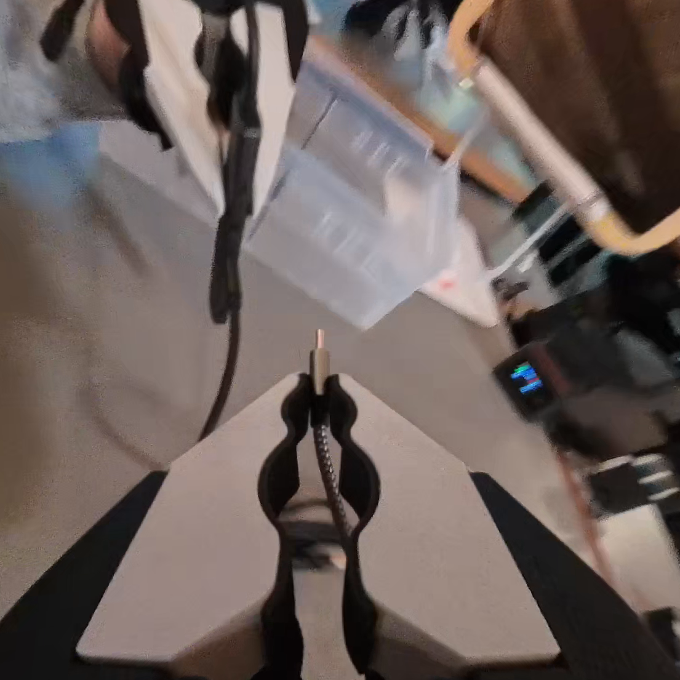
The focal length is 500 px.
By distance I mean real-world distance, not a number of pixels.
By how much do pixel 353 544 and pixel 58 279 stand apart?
0.306 m

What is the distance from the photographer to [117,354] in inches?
12.01

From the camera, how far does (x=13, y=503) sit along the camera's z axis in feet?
0.717

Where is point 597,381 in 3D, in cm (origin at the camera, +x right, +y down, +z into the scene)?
(27.5, 5.1, 53.9)

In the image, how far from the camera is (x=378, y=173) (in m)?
0.587

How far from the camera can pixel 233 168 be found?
0.686 ft

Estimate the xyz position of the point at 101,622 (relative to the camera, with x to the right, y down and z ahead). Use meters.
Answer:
(-0.033, 0.039, 0.062)

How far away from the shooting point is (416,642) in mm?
61

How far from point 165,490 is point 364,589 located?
0.042 metres

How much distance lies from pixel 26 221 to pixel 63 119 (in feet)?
0.219

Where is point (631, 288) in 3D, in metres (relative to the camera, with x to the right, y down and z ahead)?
(1.354, -0.205, 2.433)

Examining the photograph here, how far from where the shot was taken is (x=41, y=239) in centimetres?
32.8

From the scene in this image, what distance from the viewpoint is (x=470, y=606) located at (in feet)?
0.215

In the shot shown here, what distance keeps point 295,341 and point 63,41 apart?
22.8cm

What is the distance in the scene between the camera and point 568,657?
2.32 inches

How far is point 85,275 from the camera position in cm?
33.0
